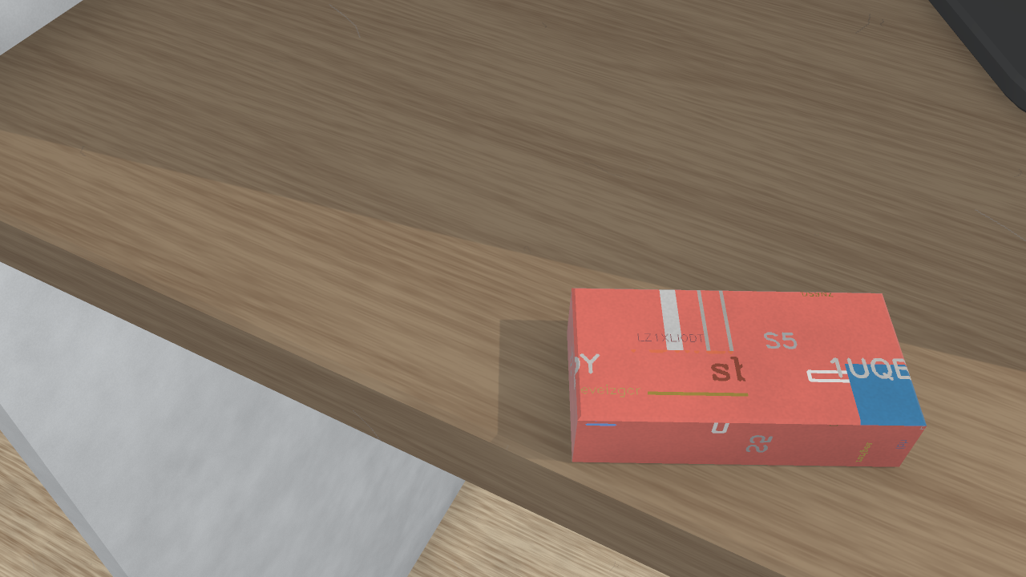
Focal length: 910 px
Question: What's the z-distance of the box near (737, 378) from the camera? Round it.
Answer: The depth of the box near (737, 378) is 0.22 meters.

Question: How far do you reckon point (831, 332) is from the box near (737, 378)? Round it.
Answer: A straight line from point (831, 332) to the box near (737, 378) would be 0.03 meters long.

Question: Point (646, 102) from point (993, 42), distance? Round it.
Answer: The segment joining point (646, 102) and point (993, 42) has a length of 0.13 meters.

